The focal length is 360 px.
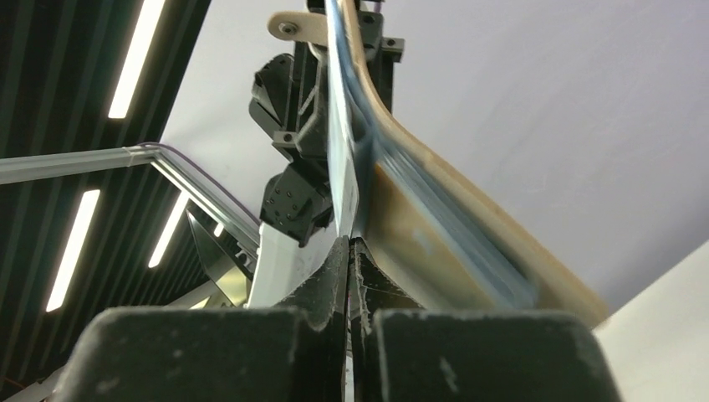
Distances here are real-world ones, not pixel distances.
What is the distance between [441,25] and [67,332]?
4.01 metres

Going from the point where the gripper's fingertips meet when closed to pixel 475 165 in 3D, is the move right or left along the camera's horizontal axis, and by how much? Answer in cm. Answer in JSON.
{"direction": "right", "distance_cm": 21.3}

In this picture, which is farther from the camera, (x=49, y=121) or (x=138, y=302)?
(x=138, y=302)

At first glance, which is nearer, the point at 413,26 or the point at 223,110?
the point at 413,26

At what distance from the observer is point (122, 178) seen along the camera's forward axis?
2644 millimetres

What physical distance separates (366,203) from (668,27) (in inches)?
23.48

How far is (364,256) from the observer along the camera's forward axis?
11.6 centimetres

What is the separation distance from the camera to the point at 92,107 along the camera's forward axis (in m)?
2.02

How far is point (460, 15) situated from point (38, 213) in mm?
2751

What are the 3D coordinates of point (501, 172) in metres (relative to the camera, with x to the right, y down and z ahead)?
(0.251, -0.050, 0.610)

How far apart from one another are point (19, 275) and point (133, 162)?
243.9cm

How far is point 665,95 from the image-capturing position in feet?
1.66

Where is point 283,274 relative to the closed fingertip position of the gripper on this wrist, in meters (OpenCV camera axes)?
(-0.073, 0.062, 0.245)

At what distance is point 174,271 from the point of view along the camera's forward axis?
13.462ft

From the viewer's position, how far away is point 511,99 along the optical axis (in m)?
0.58

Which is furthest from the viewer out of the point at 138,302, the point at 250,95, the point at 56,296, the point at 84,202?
the point at 138,302

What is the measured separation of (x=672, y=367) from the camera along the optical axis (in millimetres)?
411

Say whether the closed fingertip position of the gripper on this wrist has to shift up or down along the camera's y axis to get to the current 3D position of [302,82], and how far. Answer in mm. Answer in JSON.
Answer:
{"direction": "up", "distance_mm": 97}

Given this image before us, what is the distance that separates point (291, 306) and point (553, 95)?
1.985 ft

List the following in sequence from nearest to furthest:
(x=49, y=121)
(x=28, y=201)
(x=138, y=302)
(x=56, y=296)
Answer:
(x=49, y=121), (x=28, y=201), (x=56, y=296), (x=138, y=302)

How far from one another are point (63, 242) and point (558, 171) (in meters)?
3.12

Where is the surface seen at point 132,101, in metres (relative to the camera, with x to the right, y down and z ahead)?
(-1.364, -0.623, 2.222)

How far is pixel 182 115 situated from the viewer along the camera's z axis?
831mm

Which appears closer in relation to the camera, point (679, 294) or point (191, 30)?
point (679, 294)

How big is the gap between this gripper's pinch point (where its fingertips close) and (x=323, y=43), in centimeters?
11.6

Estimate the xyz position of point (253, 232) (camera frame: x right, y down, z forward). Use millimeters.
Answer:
(-224, 68, 819)

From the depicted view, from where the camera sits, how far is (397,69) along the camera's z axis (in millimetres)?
628
